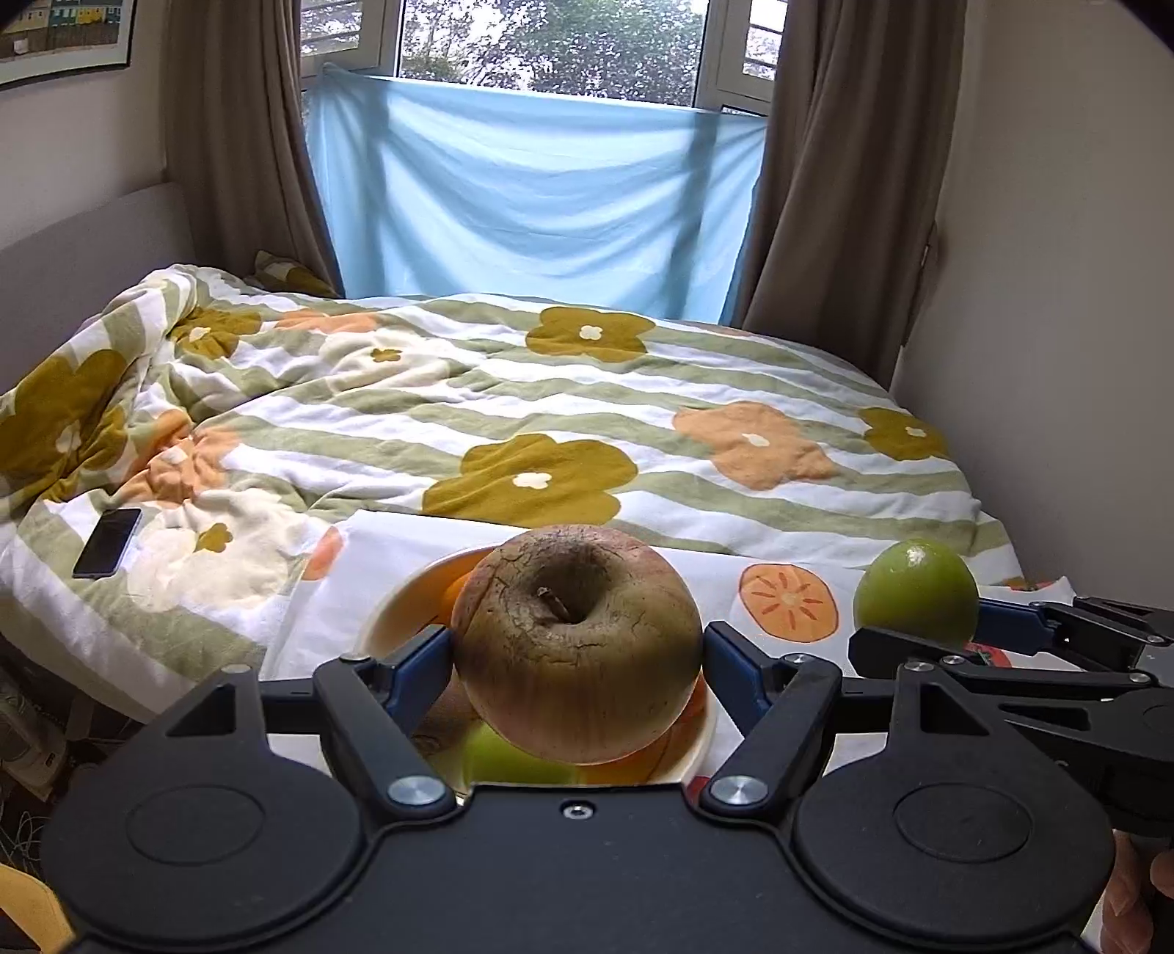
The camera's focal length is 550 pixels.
(1) Of the two ends of the x-interval covering the phone at column 124, row 518 and the cracked brown apple at column 577, row 627, which, left or right, is set by the phone at column 124, row 518?
A) right B) left
Solution: B
(2) Does the cracked brown apple at column 577, row 627 miss out on being the more distant of it and the phone at column 124, row 518 from the lens?
A) no B) yes
Solution: B
(3) Judging sizes from this photo as if everything were the same distance away, would you overestimate or underestimate the size of the cracked brown apple at column 577, row 627 relative to the phone at column 124, row 518?
A) underestimate B) overestimate
Solution: B
(4) If the robot grabbed the phone at column 124, row 518 when it meant to grab the cracked brown apple at column 577, row 627, did it err to the right or left?
A) left B) right
Solution: A
